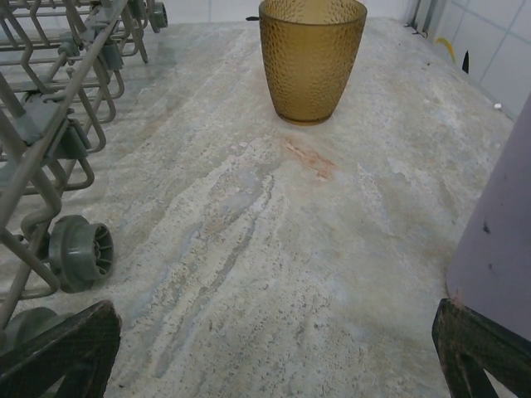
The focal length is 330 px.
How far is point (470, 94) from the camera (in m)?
0.298
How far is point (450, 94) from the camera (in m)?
0.298
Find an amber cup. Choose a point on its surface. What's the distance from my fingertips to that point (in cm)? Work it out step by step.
Where the fingertips would meet: pixel (275, 318), depth ≈ 9.5 cm
Amber cup: pixel (313, 58), depth ≈ 21.0 cm
Forward = object depth - fingertip depth = 21.0 - 9.5 = 11.5 cm
Right of the fingertips ≈ 2.7 cm
Down from the fingertips ≈ -12.6 cm
Distance = √(forward² + right² + down²) = √(11.5² + 2.7² + (-12.6)²) = 17.3 cm
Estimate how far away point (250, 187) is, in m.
0.209
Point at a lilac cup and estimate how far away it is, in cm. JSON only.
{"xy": [498, 249], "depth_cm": 11.8}
